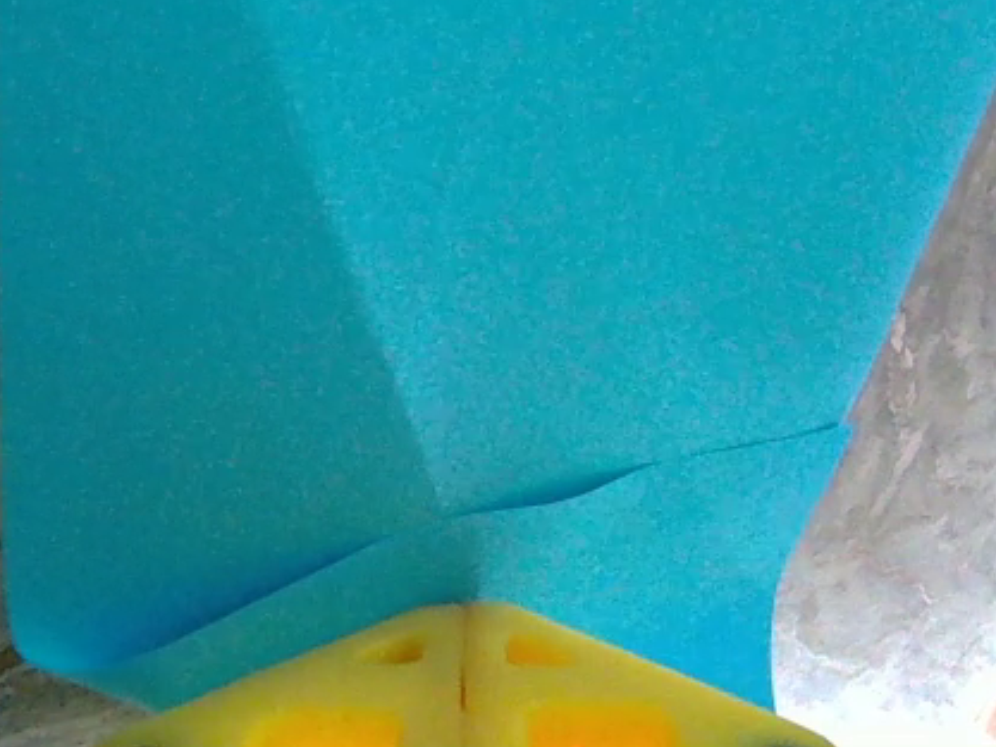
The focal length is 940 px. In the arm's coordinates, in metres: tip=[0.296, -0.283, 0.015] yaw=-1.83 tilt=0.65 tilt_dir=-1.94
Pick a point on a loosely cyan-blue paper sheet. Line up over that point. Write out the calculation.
Loosely cyan-blue paper sheet: at (488, 103)
Spot straight below the gripper: (449, 650)
Error right in the picture ≈ 0.003 m
Error up in the picture ≈ 0.056 m
Picture right, in the arm's axes = (cos(yaw), sin(yaw)) = (cos(-1.83), sin(-1.83)) = (-0.256, -0.967)
Picture up, in the arm's axes = (-sin(yaw), cos(yaw)) = (0.967, -0.256)
Move = error right × picture right + error up × picture up = 0.003 × (-0.256, -0.967) + 0.056 × (0.967, -0.256) = (0.053, -0.017) m
New position = tip + move = (0.296, -0.283) + (0.053, -0.017) = (0.349, -0.300) m
Distance to move = √(0.053² + (-0.017)²) = 0.056 m
Lined up to begin with (within 0.02 m)? 0.056 ≥ 0.02, so no
